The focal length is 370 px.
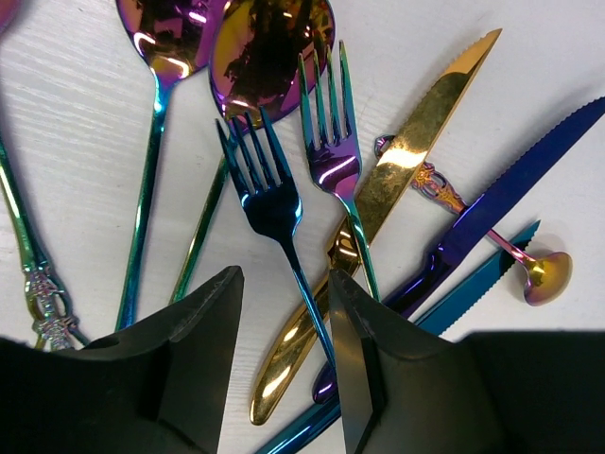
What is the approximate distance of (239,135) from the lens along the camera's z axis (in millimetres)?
136

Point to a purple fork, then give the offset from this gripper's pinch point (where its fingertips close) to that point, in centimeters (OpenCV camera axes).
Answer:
[332, 161], offset (1.9, -4.7, 0.4)

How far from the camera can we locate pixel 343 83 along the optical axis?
145mm

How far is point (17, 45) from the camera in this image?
116 millimetres

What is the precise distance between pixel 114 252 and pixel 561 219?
23.0cm

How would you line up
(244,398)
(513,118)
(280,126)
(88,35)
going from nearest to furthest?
(88,35), (280,126), (513,118), (244,398)

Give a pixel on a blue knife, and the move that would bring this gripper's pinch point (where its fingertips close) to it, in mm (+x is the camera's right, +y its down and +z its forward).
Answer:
(515,184), offset (111, -40, 29)

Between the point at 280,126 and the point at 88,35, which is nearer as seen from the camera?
the point at 88,35

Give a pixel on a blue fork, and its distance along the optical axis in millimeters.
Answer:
(268, 200), 147 millimeters

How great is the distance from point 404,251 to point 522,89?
9.2 centimetres

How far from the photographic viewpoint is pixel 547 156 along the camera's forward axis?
0.577 ft

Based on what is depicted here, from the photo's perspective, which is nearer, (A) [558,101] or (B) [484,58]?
(B) [484,58]

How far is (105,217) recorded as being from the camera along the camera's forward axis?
5.61 inches

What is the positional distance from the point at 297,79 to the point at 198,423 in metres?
0.114

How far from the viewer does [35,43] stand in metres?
0.117

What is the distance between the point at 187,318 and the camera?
0.298 feet

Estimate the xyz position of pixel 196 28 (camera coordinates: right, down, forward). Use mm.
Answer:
(-34, -67, 120)

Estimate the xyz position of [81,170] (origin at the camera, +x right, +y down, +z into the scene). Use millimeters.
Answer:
(-80, -23, 134)

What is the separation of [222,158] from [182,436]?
9.9 centimetres

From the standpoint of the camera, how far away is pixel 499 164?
18.1 cm

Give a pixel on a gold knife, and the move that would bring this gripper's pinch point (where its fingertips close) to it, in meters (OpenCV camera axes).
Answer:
(402, 175), offset (0.051, -0.042, 0.015)

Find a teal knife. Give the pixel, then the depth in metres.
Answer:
(454, 294), 0.202 metres
